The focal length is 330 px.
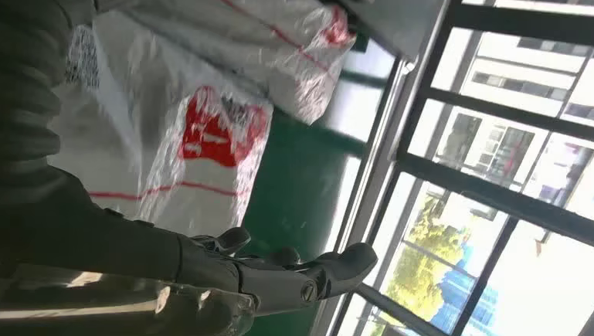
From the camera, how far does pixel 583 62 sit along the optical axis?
185.6cm

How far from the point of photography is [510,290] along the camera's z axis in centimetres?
187.1

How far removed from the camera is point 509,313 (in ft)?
6.137

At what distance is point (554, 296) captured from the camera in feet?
5.832

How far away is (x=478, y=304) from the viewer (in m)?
1.936
